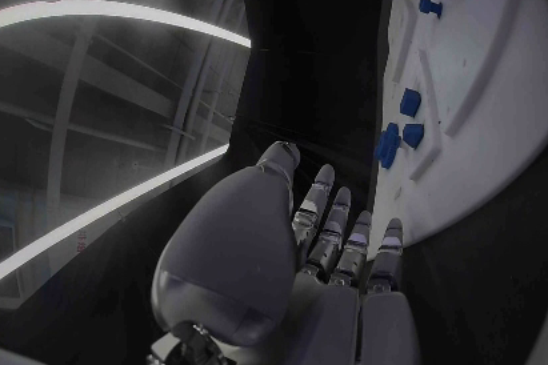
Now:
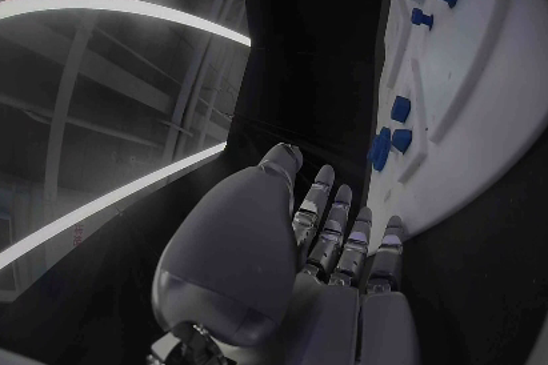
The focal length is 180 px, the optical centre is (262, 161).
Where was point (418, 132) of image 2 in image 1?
[430, 126]
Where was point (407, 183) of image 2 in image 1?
[419, 180]
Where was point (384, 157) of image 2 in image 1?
[392, 154]
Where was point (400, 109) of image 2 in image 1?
[410, 103]
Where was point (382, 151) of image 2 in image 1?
[390, 147]
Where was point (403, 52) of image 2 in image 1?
[408, 44]
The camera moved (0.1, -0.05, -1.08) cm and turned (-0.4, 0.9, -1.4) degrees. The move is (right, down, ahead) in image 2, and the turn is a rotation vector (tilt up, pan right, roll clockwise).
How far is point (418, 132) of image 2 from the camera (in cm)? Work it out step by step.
In image 1: (430, 126)
Lens distortion: too large to triangulate
Depth by eye ≈ 11.3 cm
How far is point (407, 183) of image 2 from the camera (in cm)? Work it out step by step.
In image 1: (419, 180)
Lens distortion: too large to triangulate
Depth by eye ≈ 13.4 cm
